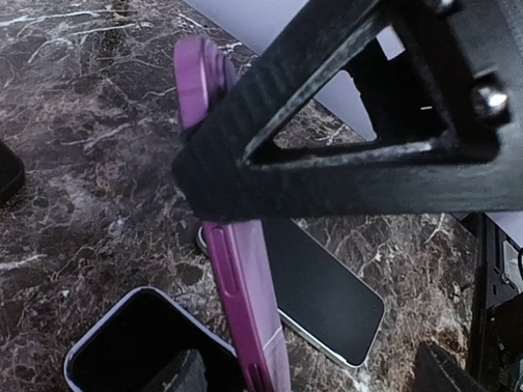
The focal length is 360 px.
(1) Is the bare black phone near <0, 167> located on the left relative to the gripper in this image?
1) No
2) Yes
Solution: 2
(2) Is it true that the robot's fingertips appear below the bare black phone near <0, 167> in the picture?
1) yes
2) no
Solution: 1
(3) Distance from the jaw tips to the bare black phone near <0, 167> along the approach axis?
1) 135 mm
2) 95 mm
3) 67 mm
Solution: 2
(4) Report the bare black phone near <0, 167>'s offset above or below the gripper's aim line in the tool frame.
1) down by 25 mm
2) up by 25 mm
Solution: 2
